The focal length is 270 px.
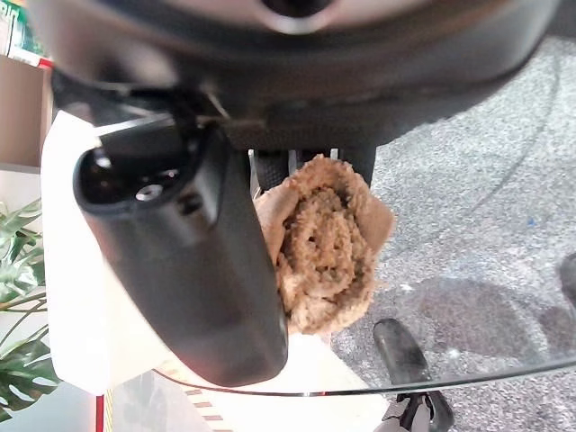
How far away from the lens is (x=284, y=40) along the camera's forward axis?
1.86 inches

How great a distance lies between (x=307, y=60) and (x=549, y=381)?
638 millimetres

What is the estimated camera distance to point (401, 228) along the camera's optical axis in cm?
59.1

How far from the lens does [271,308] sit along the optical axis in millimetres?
82

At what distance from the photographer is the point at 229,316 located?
0.240 ft

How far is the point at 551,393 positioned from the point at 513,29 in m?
0.632

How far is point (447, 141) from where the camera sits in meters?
0.551

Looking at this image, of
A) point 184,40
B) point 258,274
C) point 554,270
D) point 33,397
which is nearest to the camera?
point 184,40

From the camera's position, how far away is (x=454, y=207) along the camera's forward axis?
1.780 ft

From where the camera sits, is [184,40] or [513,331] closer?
[184,40]

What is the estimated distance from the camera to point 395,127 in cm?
6.8

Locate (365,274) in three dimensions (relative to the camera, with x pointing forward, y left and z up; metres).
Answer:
(0.086, -0.025, -0.016)

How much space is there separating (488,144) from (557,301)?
29.6cm

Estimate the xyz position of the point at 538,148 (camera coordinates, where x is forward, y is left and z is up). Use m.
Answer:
(0.484, -0.450, 0.133)

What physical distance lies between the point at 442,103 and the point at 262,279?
6.2cm

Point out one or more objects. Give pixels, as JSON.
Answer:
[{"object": "crumpled wad", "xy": [324, 244]}]

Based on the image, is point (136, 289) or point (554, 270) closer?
point (136, 289)

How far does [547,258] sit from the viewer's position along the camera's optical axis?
46.5 centimetres
